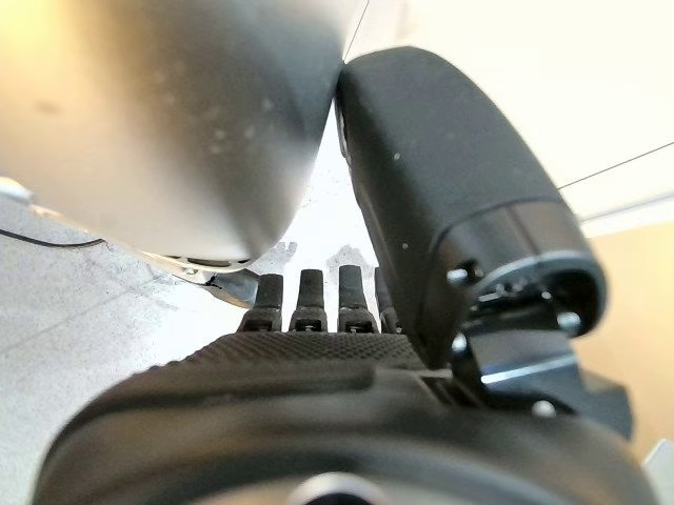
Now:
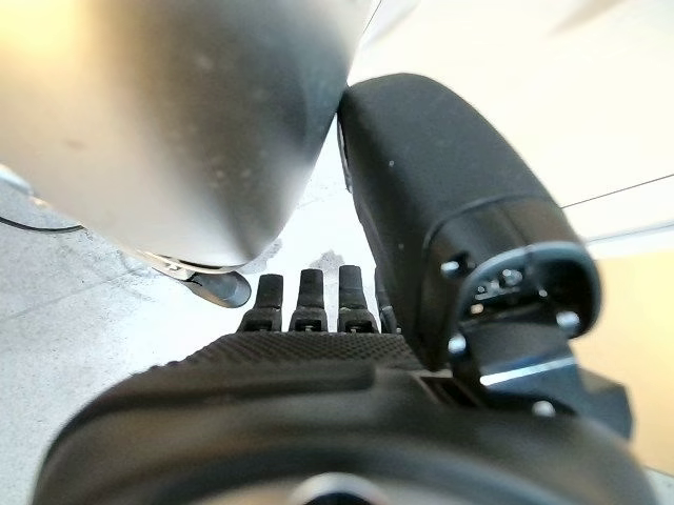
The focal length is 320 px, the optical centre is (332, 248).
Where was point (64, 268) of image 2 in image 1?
[89, 281]
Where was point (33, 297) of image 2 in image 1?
[62, 311]
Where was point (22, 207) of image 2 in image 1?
[42, 224]
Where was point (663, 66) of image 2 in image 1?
out of view
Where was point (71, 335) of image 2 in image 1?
[100, 345]
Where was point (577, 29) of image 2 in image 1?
out of view
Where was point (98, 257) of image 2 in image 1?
[120, 267]
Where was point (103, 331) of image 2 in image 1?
[131, 340]
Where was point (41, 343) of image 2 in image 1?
[73, 355]
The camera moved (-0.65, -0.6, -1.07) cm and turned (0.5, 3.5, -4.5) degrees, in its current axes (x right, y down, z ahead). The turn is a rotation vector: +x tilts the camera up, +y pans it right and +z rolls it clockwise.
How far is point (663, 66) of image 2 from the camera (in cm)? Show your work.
In image 1: out of view, so can't triangulate
Depth ≈ 27.8 cm
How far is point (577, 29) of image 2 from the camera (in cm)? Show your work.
In image 1: out of view, so can't triangulate
Depth ≈ 32.1 cm
